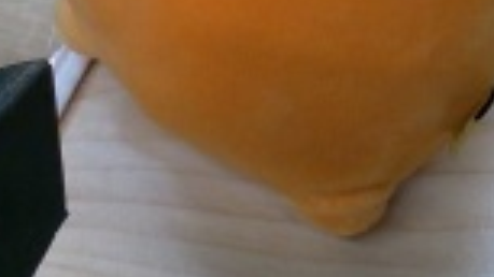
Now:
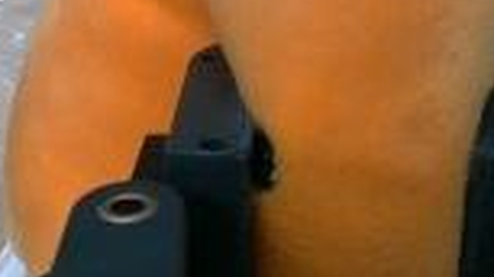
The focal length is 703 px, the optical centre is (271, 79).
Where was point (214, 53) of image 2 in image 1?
out of view
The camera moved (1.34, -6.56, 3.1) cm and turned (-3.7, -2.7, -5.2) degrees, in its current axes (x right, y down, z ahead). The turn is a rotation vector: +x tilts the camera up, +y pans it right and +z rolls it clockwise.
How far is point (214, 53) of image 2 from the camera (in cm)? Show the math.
Match in image 1: out of view, so can't triangulate
Depth ≈ 10.2 cm
